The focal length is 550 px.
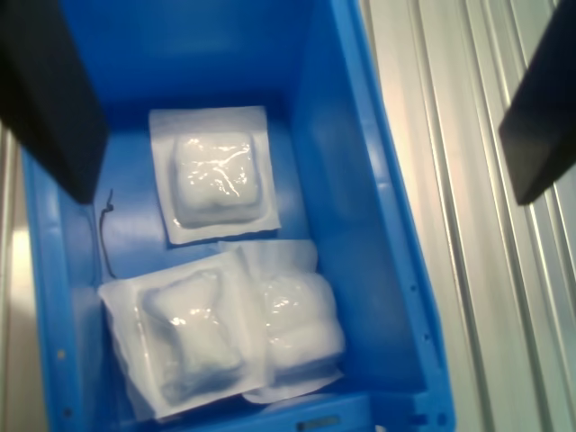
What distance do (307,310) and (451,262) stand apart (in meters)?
0.12

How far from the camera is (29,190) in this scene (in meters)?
0.21

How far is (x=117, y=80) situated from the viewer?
1.057ft

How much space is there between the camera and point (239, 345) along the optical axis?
26.7cm

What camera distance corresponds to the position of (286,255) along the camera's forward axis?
0.33 m

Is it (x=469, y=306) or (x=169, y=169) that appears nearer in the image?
(x=169, y=169)

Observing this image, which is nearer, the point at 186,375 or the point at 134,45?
the point at 186,375

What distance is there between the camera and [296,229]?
0.35 metres

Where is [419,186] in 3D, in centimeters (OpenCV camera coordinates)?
(9.2, -1.7, 38.6)

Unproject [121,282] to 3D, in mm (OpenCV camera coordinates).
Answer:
(-87, 38, 288)

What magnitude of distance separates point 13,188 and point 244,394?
181 mm

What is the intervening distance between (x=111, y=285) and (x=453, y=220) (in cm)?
23.1

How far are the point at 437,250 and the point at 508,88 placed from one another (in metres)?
0.15

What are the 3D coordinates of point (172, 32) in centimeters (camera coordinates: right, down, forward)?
(-6.1, -9.4, 29.1)

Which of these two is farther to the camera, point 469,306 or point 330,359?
point 469,306

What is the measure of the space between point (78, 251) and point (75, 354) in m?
0.06

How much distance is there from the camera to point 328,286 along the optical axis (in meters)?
0.32

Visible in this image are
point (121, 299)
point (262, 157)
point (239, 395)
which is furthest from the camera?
point (262, 157)

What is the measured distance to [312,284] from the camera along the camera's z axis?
1.039ft

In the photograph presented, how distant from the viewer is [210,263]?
0.937ft

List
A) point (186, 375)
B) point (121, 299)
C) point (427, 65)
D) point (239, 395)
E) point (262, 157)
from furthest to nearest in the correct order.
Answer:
point (427, 65) > point (262, 157) > point (239, 395) > point (121, 299) > point (186, 375)

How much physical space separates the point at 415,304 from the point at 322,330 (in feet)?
0.28

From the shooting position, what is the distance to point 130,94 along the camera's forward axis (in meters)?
0.34
